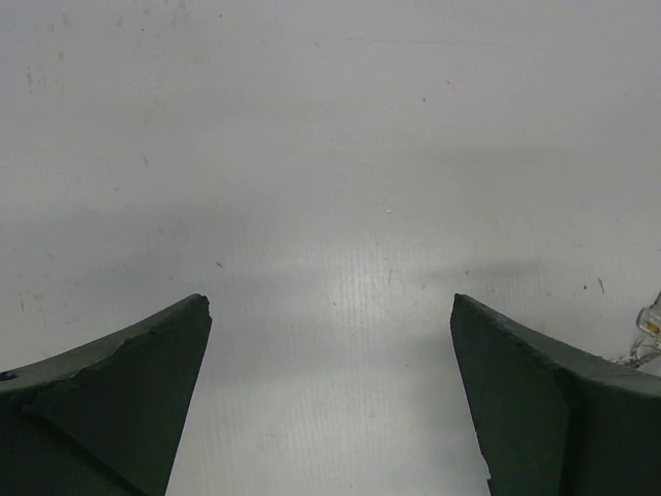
- Please compute the straight-line distance between the spot at <353, 474> and the spot at <448, 216>. Give it in cm.
- 21.3 centimeters
- How far apart are the spot at <131, 381> and the spot at <627, 372> in real space, point to point (cm)?
- 10.6 centimeters
- Is it the spot at <244, 103> or the spot at <131, 381> that's closer to the camera?
- the spot at <131, 381>
